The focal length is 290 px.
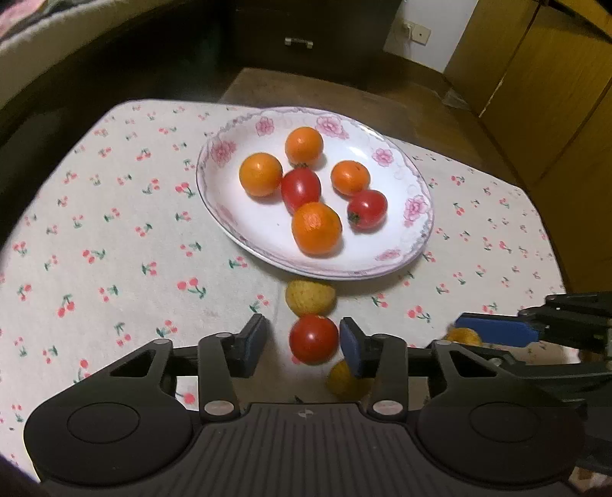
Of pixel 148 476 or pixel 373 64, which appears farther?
pixel 373 64

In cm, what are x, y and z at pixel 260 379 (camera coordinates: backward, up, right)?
(-15.3, -7.0, -2.6)

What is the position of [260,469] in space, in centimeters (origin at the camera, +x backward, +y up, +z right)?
(-4.2, -3.9, -0.8)

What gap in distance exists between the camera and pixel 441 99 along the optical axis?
1128 millimetres

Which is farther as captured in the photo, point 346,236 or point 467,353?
point 346,236

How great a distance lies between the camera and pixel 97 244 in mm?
168

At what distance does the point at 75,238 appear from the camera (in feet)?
0.541

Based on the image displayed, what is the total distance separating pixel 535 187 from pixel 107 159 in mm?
975

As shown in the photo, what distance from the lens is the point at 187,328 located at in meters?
0.158

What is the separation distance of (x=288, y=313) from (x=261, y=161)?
0.106 m

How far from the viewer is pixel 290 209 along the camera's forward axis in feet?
0.658

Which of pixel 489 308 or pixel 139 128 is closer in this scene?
pixel 489 308

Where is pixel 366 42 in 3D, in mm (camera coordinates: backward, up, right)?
(-728, 710, 201)

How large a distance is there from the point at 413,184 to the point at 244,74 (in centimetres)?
31.5

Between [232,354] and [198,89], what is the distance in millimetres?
902

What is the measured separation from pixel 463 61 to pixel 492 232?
1185 millimetres

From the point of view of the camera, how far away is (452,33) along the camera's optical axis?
0.891 m

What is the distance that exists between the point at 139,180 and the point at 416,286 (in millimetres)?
243

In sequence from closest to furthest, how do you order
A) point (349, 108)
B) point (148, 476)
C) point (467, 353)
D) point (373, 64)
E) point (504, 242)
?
point (148, 476)
point (467, 353)
point (504, 242)
point (349, 108)
point (373, 64)

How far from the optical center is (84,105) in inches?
9.72

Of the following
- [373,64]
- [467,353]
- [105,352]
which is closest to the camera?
[467,353]

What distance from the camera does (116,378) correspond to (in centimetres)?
6.3

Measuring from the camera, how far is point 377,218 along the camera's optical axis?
0.206 metres
